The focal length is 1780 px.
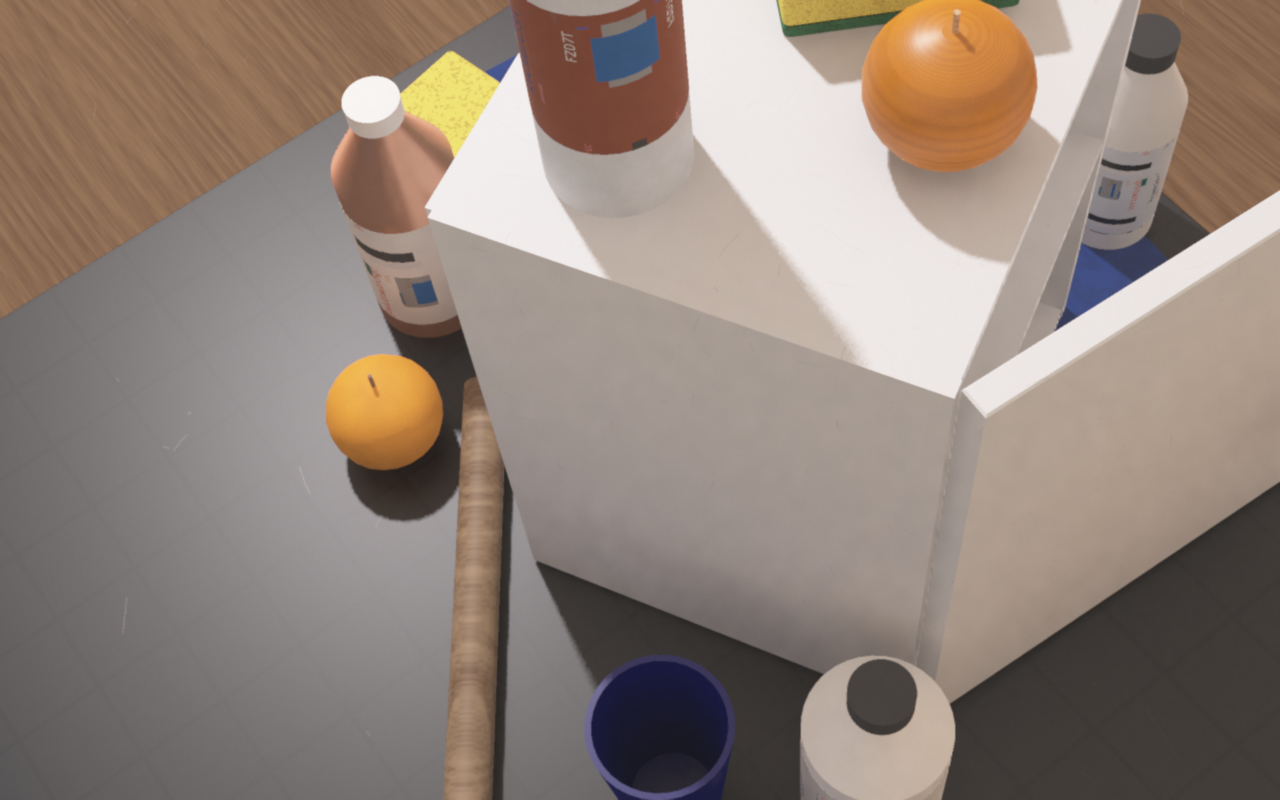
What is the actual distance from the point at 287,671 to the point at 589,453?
0.246m

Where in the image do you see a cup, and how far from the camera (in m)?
(661, 730), 0.889 m

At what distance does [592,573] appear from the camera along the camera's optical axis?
0.951 m

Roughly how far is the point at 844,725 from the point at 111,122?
144.2 centimetres

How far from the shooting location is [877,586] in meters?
0.804

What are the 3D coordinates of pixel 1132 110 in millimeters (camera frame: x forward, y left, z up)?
(941, -260, 153)

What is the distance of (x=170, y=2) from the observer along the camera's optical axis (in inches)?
80.87

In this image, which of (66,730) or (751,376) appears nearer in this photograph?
(751,376)

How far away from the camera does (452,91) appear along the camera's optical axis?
109.5cm

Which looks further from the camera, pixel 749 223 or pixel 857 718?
pixel 857 718

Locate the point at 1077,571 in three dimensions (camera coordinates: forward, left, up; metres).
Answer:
(0.860, -0.211, -0.083)

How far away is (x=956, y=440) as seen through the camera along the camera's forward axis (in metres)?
0.668

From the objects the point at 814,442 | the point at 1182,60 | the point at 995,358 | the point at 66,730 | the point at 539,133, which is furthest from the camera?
the point at 1182,60

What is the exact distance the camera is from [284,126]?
1.952 meters

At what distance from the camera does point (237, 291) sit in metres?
1.078

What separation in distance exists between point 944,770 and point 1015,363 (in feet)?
0.778

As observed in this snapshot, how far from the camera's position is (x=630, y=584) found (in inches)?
37.02

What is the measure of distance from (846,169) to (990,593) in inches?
8.82
